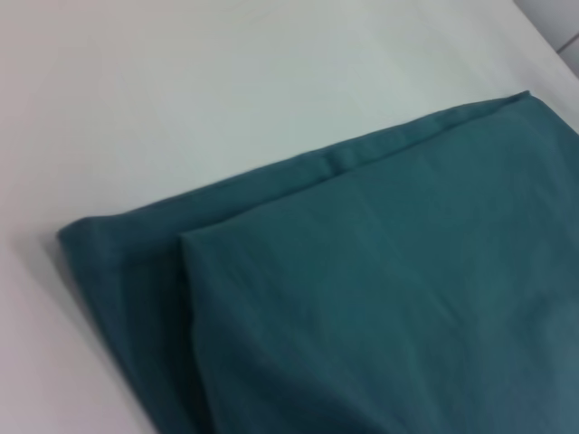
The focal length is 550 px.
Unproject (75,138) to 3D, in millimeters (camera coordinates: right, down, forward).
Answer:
(-89, -35, 238)

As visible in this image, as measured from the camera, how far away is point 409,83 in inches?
18.15

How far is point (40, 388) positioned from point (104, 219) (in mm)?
67

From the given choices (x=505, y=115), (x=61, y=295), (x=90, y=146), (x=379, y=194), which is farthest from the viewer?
(x=505, y=115)

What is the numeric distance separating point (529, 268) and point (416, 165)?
4.41 inches

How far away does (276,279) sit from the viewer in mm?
247

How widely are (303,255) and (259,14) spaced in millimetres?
199

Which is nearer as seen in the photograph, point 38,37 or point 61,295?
point 61,295

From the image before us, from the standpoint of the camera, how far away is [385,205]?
32.4 centimetres

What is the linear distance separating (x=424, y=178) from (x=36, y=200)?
0.243 m

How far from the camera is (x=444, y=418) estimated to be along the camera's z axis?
26.5 cm

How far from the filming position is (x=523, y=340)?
0.343 meters

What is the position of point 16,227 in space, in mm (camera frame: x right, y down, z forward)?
(-97, 2, 202)

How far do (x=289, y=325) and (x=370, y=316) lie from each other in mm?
51

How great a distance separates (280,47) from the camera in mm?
375

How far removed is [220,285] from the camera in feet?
0.741

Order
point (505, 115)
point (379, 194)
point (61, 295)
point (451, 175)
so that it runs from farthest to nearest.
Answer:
point (505, 115)
point (451, 175)
point (379, 194)
point (61, 295)

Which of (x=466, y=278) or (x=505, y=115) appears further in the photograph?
(x=505, y=115)

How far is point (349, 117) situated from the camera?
1.236ft

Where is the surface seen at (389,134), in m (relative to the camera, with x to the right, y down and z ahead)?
(0.075, -0.061, 0.391)

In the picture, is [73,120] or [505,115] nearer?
[73,120]

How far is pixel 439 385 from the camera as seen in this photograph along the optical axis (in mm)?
274

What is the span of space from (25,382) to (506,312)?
0.920ft
